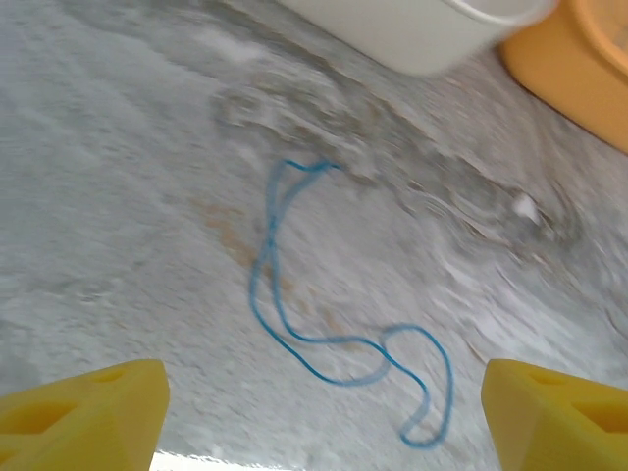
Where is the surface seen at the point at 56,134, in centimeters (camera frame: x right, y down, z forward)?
(-12.5, -4.8, 18.1)

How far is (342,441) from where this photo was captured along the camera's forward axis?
0.212 m

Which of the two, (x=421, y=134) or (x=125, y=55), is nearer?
(x=125, y=55)

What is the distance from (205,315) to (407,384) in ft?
0.411

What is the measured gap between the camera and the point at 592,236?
29.8cm

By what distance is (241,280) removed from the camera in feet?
0.667

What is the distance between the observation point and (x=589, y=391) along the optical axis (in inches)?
2.85

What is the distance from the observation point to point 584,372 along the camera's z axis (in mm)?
279

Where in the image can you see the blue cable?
[267, 245]

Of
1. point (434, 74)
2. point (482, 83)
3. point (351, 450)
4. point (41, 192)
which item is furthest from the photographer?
point (482, 83)

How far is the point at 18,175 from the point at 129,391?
5.95 inches

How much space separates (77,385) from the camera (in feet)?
0.249

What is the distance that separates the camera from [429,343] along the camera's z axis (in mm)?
238

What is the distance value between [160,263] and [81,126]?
0.077m

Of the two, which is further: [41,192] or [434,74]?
[434,74]

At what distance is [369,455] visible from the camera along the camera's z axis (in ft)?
0.708

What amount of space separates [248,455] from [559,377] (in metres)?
0.166

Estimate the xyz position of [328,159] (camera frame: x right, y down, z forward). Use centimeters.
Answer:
(0.6, -4.5, 22.8)
